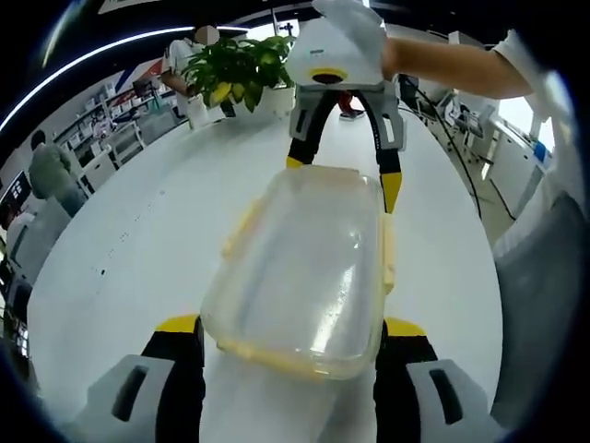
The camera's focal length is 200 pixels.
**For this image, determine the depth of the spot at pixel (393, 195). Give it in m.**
approximately 0.165 m

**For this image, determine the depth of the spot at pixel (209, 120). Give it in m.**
approximately 0.704 m

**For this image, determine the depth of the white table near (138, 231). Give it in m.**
approximately 0.275 m

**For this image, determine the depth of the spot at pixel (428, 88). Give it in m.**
approximately 1.510 m

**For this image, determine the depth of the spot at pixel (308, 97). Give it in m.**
approximately 0.161 m

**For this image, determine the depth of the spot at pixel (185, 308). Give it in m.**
approximately 0.177 m

